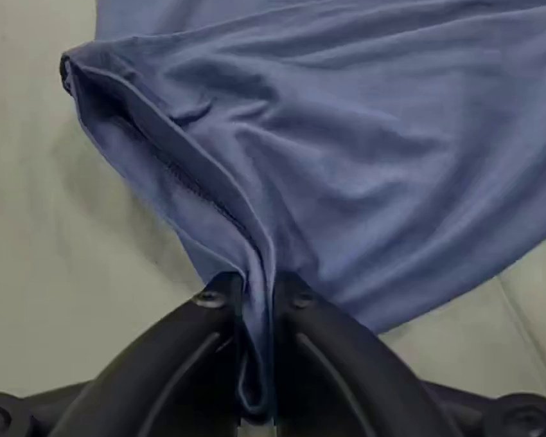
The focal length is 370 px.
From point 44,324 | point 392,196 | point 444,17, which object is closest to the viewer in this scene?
point 44,324

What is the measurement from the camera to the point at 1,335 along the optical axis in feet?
0.367

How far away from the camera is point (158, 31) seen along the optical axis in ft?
0.664

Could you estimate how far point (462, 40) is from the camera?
0.205 metres

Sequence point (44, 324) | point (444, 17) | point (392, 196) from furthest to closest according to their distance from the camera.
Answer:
point (444, 17), point (392, 196), point (44, 324)

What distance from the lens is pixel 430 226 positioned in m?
0.166

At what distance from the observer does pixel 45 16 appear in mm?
200

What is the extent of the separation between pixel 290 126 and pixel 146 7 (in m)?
0.137

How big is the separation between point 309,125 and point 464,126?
9.1 cm

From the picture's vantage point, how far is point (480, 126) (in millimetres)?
187

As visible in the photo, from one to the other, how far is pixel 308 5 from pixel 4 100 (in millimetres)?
202

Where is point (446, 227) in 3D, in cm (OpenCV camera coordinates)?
(8.3, 0.8, 16.6)

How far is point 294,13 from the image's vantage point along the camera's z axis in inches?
8.24

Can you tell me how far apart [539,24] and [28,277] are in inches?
14.61

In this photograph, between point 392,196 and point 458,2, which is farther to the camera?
point 458,2

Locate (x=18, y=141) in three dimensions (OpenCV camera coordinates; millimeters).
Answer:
(-126, -31, 150)

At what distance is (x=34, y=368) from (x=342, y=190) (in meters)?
0.148

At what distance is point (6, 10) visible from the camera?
20.7 centimetres

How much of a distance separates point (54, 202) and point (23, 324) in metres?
0.053

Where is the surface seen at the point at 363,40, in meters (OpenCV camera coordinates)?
(0.059, -0.109, 0.206)

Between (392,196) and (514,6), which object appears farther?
(514,6)

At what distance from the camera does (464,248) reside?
0.536ft

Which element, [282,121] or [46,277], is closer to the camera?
[46,277]
